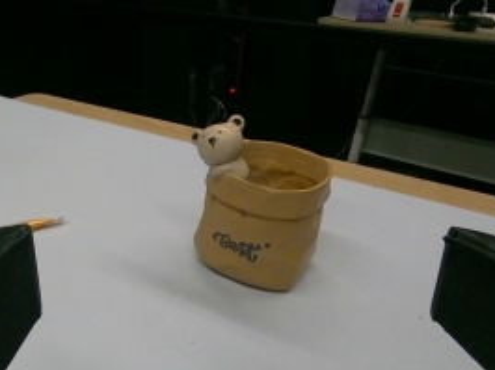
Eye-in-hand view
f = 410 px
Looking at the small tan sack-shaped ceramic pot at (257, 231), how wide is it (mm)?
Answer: 73 millimetres.
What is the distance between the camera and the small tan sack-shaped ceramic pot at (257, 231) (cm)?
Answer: 24.2 centimetres.
